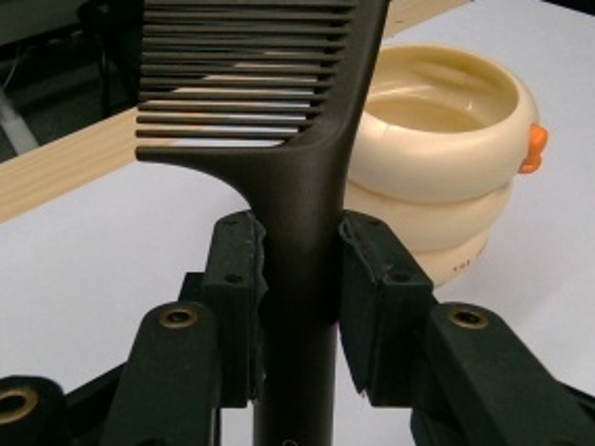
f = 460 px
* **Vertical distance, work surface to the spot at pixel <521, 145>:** 9.2 cm.
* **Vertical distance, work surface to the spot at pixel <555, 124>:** 0.0 cm.
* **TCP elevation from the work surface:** 12.3 cm.
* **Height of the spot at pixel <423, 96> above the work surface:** 7.1 cm.
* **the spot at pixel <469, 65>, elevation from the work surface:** 9.3 cm.
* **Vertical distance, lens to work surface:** 20.9 cm.
